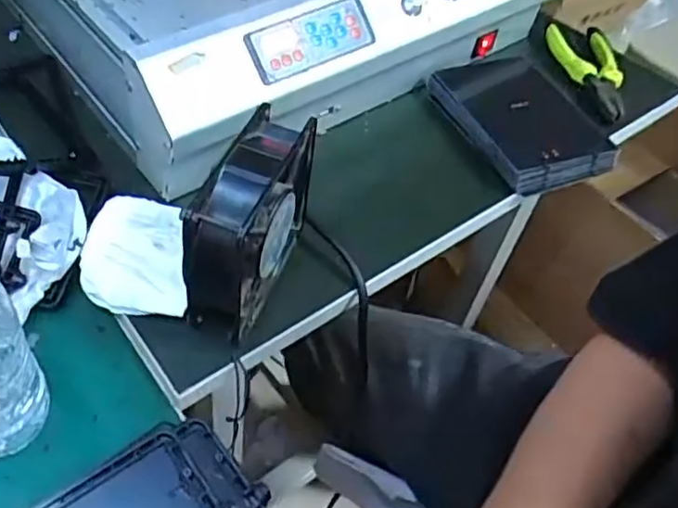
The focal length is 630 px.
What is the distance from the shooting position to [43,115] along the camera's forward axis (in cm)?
55.4

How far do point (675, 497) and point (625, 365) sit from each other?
2.62 inches

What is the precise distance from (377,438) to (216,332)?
26.4 centimetres

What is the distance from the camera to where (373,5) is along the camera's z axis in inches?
20.82

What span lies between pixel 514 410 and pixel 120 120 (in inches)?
16.94

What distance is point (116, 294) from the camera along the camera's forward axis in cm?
42.8

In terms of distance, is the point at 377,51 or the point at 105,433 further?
the point at 377,51

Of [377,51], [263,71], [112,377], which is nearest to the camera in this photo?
[112,377]

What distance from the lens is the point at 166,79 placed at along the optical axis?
0.440m

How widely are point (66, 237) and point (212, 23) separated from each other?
0.197m

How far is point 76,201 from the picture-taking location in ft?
1.441

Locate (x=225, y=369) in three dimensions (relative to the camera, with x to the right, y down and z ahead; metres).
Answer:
(-0.076, 0.077, 0.418)

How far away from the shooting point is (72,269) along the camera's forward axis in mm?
442

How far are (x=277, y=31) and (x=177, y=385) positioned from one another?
275 millimetres

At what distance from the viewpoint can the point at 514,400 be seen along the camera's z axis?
593 millimetres

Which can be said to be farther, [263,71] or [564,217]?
[564,217]

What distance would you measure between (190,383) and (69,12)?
32.3cm

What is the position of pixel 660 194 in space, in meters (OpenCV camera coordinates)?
(0.518, -0.101, 1.117)

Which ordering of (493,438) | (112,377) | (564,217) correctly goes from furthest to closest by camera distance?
(564,217) > (493,438) > (112,377)

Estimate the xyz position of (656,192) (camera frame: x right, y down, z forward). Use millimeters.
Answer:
(510, -104, 1114)

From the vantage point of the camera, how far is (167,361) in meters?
0.420

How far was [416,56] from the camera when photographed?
57.5 centimetres
